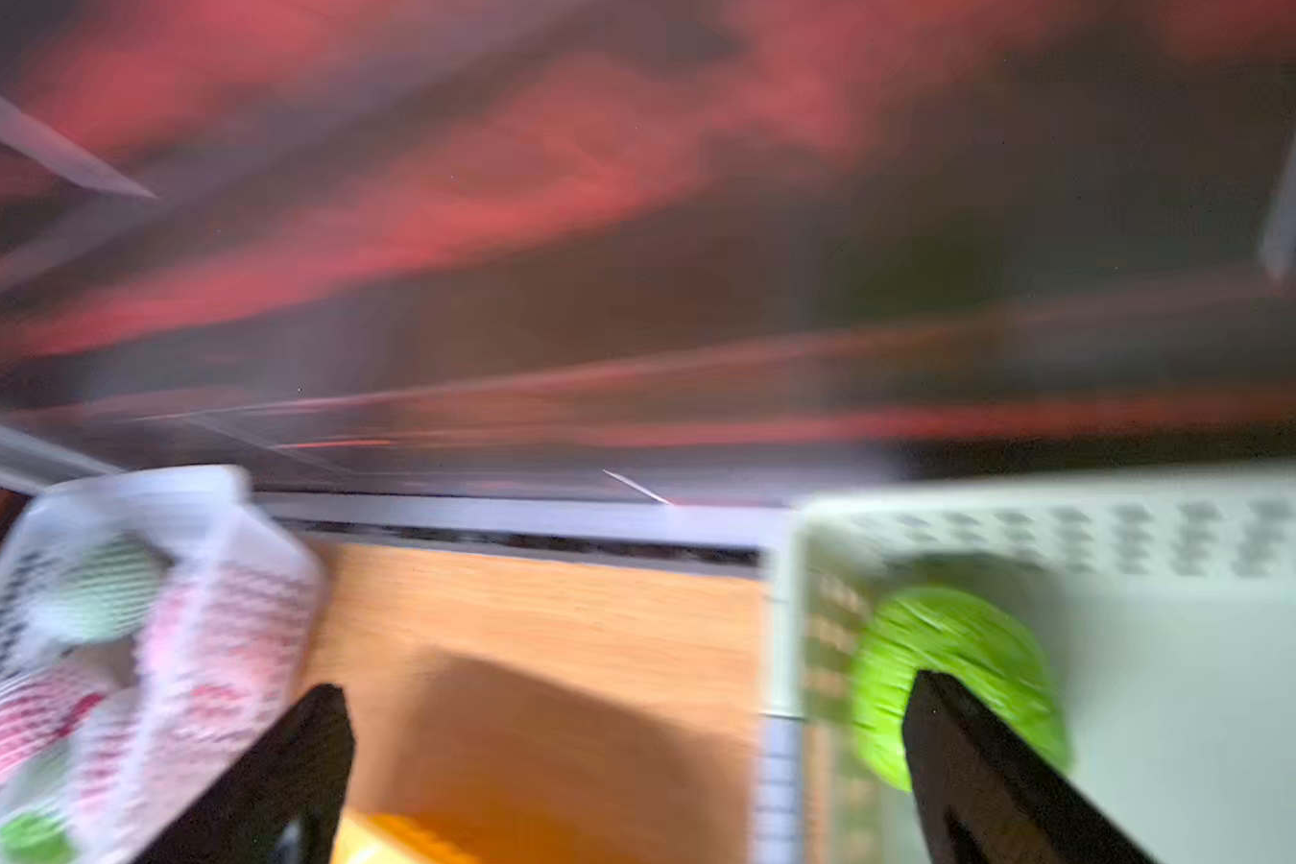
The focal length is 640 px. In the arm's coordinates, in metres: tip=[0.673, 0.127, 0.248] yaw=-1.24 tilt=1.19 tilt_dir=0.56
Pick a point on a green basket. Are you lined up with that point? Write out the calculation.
Green basket: at (1279, 535)
Where the gripper would land if lowered straight down: (891, 819)
Gap right in the picture ≈ 0.130 m
Gap up in the picture ≈ 0.057 m
Picture right, in the arm's axes = (cos(yaw), sin(yaw)) = (cos(-1.24), sin(-1.24)) = (0.325, -0.946)
Picture up, in the arm's axes = (-sin(yaw), cos(yaw)) = (0.946, 0.325)
Move = gap right * picture right + gap up * picture up = 0.130 * (0.325, -0.946) + 0.057 * (0.946, 0.325) = (0.096, -0.104) m
Goal = tip + move = (0.673, 0.127) + (0.096, -0.104) = (0.769, 0.023) m
Distance to move = sqrt(0.096^2 + (-0.104)^2) = 0.142 m
Lined up (within 0.02 m)? 0.142 >= 0.02, so no
